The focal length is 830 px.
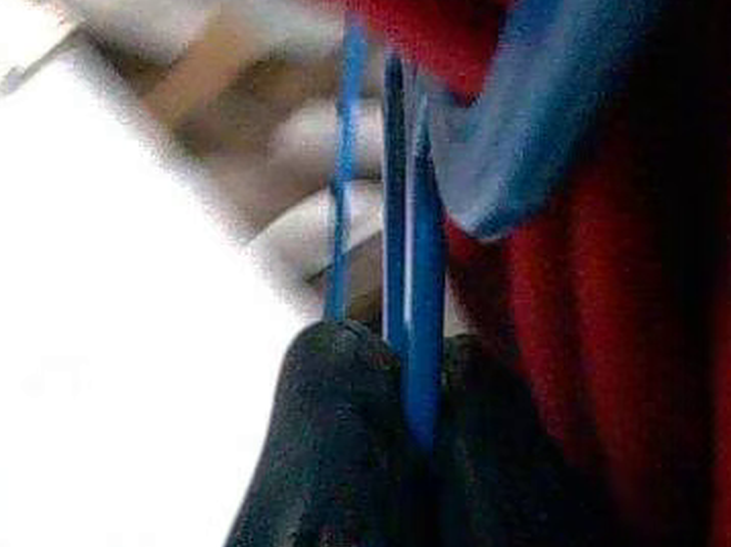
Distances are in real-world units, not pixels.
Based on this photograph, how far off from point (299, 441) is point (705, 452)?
0.031 meters

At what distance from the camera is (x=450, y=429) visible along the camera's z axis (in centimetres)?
7.4

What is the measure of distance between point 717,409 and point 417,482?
25 mm

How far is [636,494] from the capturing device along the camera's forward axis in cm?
6.3

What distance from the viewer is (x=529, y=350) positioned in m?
0.071

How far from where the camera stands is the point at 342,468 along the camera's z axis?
0.065 m

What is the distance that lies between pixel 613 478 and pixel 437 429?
1.7 centimetres

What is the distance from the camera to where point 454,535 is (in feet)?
0.214

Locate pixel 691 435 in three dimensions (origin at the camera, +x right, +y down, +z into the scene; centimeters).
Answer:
(2.4, 1.2, 6.1)

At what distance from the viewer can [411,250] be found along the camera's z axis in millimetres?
84

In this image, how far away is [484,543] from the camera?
6.2 centimetres

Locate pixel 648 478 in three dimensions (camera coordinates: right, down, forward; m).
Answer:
(0.021, 0.016, 0.062)

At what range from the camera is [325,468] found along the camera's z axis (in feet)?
0.212
